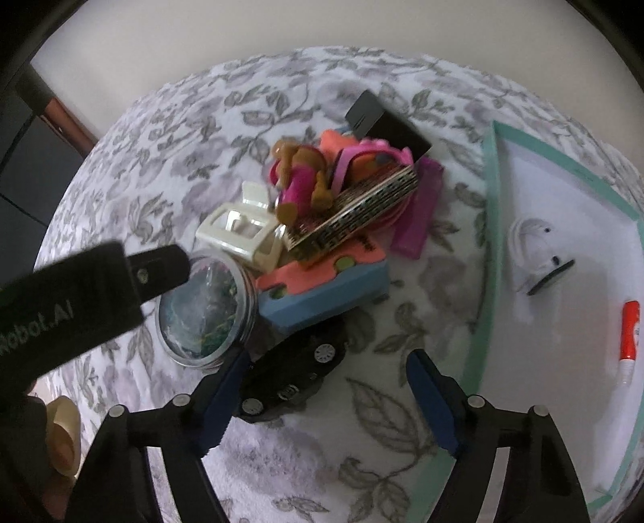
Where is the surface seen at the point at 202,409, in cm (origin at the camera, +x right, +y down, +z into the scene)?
(-4.0, 4.1, 6.6)

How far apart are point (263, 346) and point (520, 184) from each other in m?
0.231

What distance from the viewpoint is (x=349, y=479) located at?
11.2cm

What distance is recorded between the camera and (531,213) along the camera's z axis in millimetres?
136

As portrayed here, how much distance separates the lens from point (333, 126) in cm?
19.3

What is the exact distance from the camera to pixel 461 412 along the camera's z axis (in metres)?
0.064

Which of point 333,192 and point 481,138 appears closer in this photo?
point 333,192

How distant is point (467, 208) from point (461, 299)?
68mm

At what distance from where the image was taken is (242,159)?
19.8cm

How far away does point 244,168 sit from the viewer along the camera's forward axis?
19.3 centimetres

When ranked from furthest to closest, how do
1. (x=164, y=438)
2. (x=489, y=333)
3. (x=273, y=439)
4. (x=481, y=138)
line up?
(x=481, y=138)
(x=273, y=439)
(x=489, y=333)
(x=164, y=438)

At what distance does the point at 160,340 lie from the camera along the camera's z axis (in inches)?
4.86

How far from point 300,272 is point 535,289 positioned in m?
0.139

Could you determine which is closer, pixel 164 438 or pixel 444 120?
pixel 164 438

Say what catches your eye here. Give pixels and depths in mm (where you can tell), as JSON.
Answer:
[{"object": "toy dog", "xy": [300, 181], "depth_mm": 126}, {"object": "round glass-lidded tin", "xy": [205, 310]}, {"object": "green-framed tray", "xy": [489, 241], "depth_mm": 126}, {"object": "orange-and-blue block", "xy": [322, 290], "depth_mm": 119}]

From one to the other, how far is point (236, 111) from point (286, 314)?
0.873 ft

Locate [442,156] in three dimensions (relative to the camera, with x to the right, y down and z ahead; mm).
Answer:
(94, -103, 165)

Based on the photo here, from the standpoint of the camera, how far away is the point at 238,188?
18.7cm
